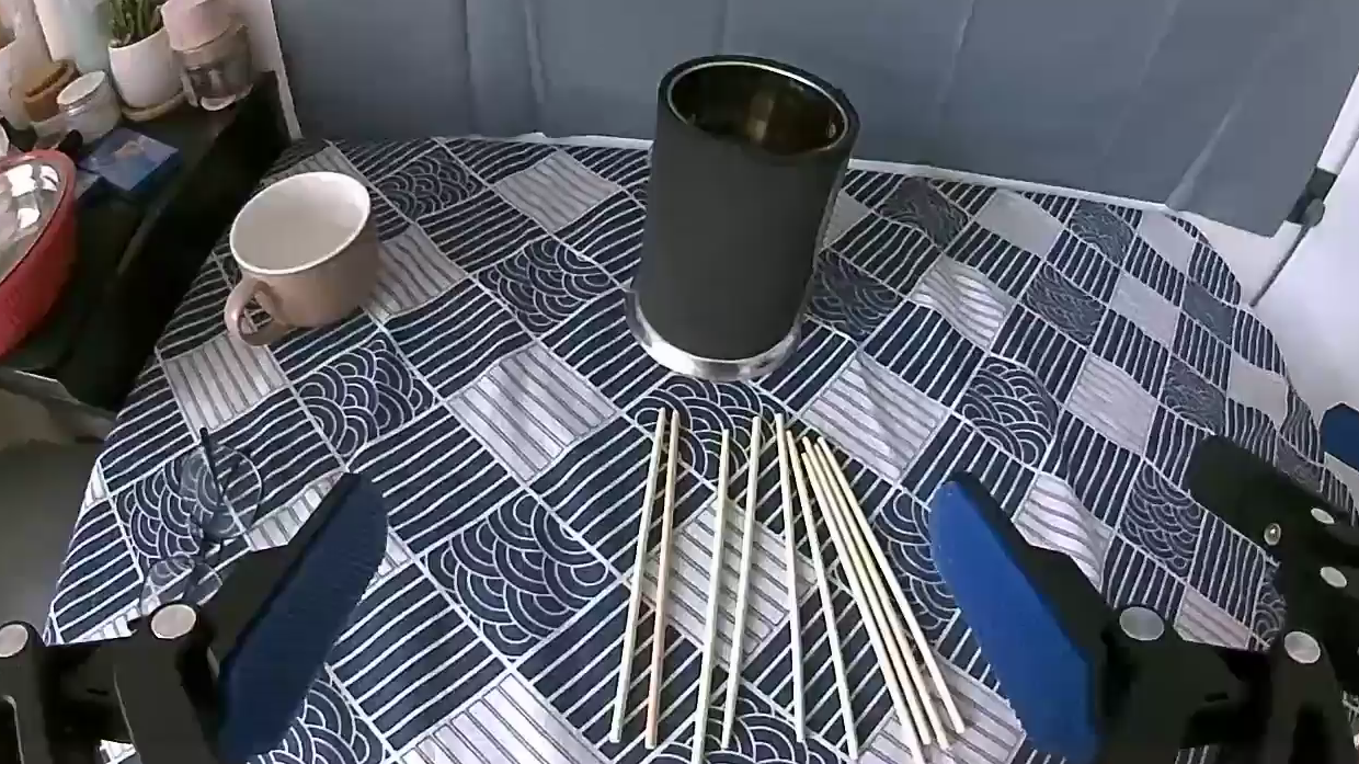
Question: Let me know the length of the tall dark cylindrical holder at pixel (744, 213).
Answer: around 19.7cm

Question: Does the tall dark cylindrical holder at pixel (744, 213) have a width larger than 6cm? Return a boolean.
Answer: true

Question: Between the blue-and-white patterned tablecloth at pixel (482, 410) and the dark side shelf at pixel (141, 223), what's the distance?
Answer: It's about 29.3cm.

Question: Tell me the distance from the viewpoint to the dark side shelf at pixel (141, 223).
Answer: Around 38.2cm.

